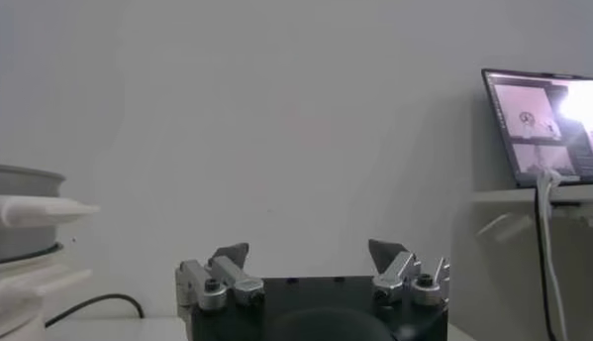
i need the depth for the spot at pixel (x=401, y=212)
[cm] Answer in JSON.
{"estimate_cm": 63.6}

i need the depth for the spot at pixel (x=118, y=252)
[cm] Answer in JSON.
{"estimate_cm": 55.7}

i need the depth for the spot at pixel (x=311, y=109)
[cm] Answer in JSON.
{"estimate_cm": 62.7}

